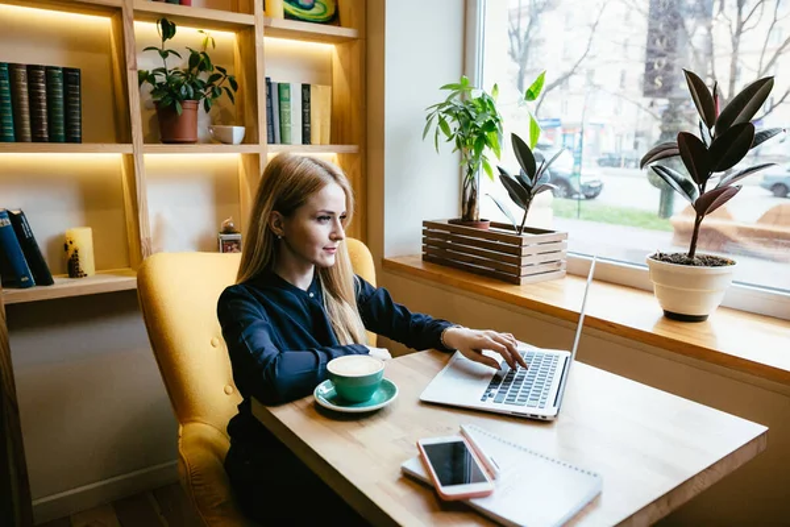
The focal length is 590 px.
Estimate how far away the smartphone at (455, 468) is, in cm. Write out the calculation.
Edges: (417, 441), (492, 492)
Physical size parallel to the image plane: about 11.9 cm
Apparent size = sqrt((492 - 417)^2 + (492 - 441)^2) = 91 px
Depth = focal length * physical size / apparent size = 590 * 11.9 / 91 = 77.2 cm
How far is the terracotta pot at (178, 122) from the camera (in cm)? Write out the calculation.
Edges: (156, 116), (198, 116)
Physical size parallel to the image plane: about 13.4 cm
Apparent size = 198 - 156 = 42 px
Depth = focal length * physical size / apparent size = 590 * 13.4 / 42 = 188.2 cm
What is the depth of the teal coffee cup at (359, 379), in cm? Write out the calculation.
Edges: (326, 370), (384, 370)
Physical size parallel to the image plane: about 9.5 cm
Apparent size = 384 - 326 = 58 px
Depth = focal length * physical size / apparent size = 590 * 9.5 / 58 = 96.6 cm
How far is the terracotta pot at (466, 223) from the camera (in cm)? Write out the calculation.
Edges: (448, 223), (490, 223)
Physical size parallel to the image plane: about 15.0 cm
Apparent size = 490 - 448 = 42 px
Depth = focal length * physical size / apparent size = 590 * 15.0 / 42 = 210.7 cm
